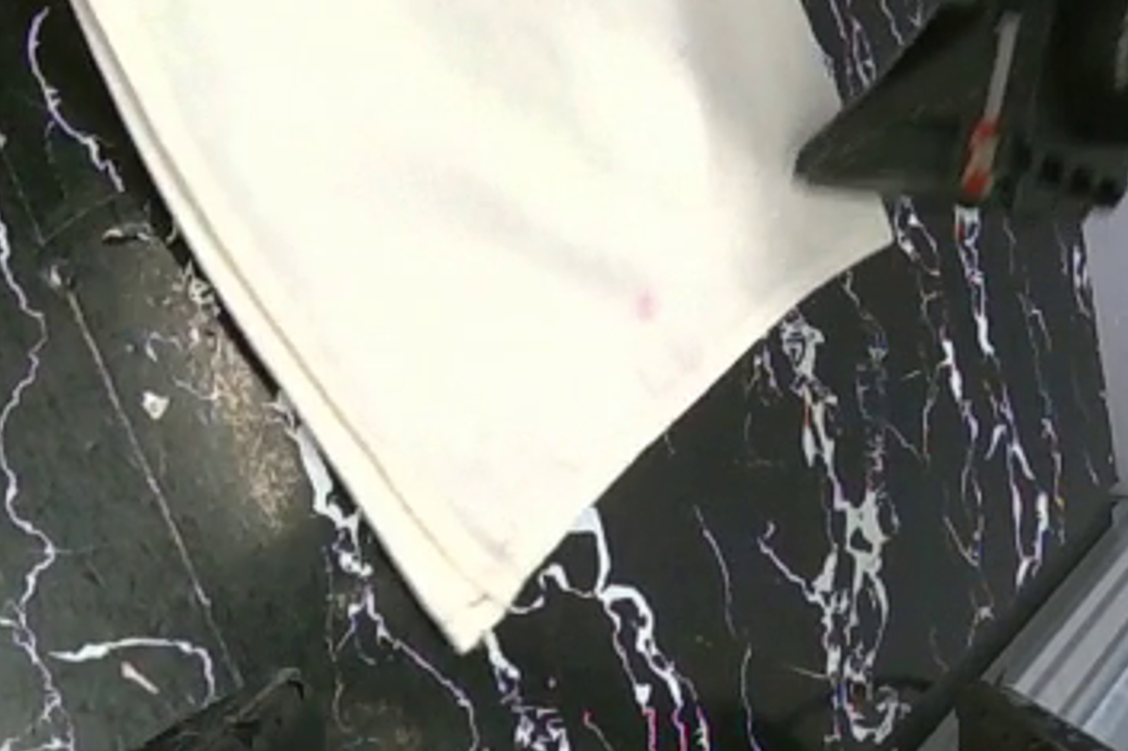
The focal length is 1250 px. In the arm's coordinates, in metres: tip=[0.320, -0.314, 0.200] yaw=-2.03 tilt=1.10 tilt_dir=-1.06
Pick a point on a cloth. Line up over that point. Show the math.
Cloth: pixel (455, 49)
Going straight down, the gripper lands at: (18, 601)
Offset right in the image ≈ 0.114 m
Offset up in the image ≈ 0.148 m
Image right, in the arm's axes = (cos(yaw), sin(yaw)) = (cos(-2.03), sin(-2.03)) = (-0.443, -0.896)
Image up, in the arm's axes = (-sin(yaw), cos(yaw)) = (0.896, -0.443)
Move = offset right × image right + offset up × image up = 0.114 × (-0.443, -0.896) + 0.148 × (0.896, -0.443) = (0.082, -0.168) m
Target = tip + move = (0.320, -0.314) + (0.082, -0.168) = (0.402, -0.482) m
Length of the move = √(0.082² + (-0.168)²) = 0.187 m
Lined up before the move (within 0.02 m)? 0.187 ≥ 0.02, so no
